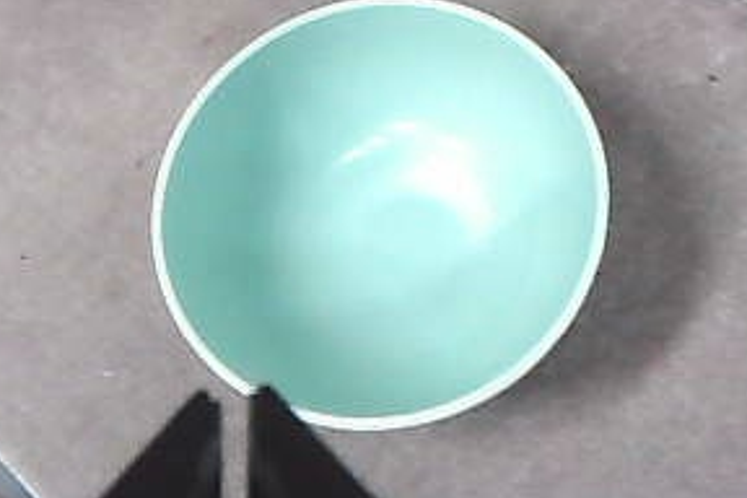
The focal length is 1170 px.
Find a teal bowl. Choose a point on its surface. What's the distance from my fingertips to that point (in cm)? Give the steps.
Where the fingertips would meet: pixel (237, 428), depth ≈ 12.3 cm
Teal bowl: pixel (377, 216), depth ≈ 36.0 cm
Forward = object depth − fingertip depth = 36.0 − 12.3 = 23.7 cm
Right of the fingertips ≈ 4.5 cm
Down from the fingertips ≈ -0.8 cm
Distance = √(forward² + right² + down²) = √(23.7² + 4.5² + (-0.8)²) = 24.1 cm
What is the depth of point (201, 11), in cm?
41.3
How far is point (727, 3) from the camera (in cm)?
35.4
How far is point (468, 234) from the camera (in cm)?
35.0
